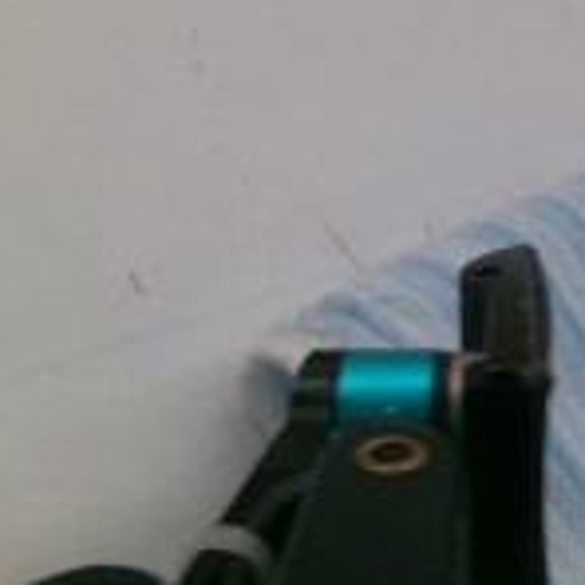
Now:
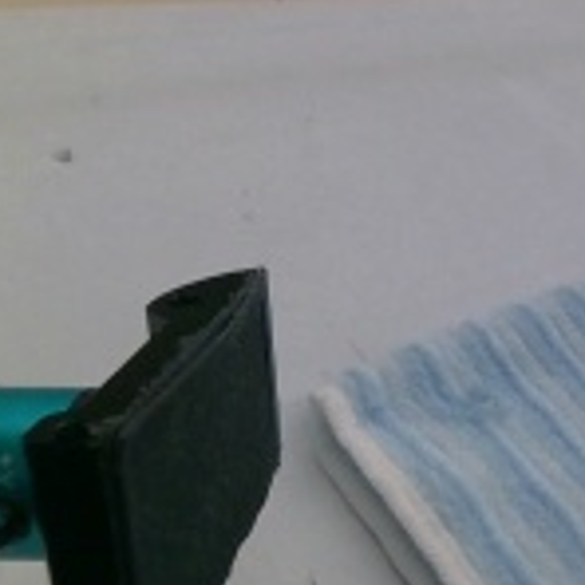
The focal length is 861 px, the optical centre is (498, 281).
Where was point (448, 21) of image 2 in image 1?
out of view
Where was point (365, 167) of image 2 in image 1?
[345, 16]
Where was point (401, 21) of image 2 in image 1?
out of view
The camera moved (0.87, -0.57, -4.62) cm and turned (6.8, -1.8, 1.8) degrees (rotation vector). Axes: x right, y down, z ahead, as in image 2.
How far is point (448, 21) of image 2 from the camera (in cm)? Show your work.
In image 1: out of view, so can't triangulate
Estimated depth ~ 41.2 cm
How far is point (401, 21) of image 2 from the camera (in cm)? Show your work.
In image 1: out of view, so can't triangulate
Estimated depth ~ 39.7 cm
